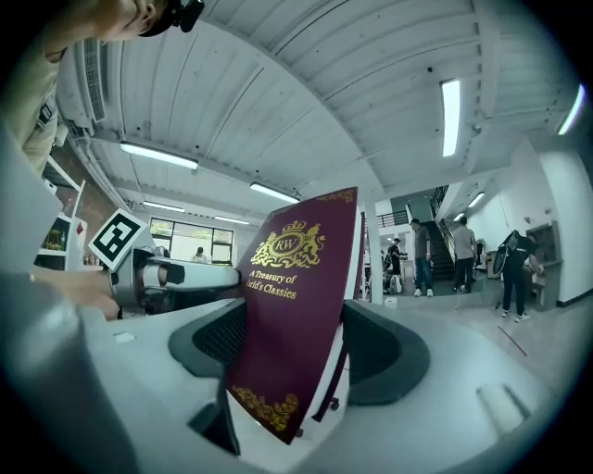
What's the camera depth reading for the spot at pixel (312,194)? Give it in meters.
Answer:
About 3.69 meters.
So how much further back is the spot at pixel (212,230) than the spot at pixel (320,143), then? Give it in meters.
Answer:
About 3.93 meters.
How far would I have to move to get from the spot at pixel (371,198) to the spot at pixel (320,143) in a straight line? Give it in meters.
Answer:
About 2.15 meters.
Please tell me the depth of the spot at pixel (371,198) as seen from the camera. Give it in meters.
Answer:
About 3.29 meters.
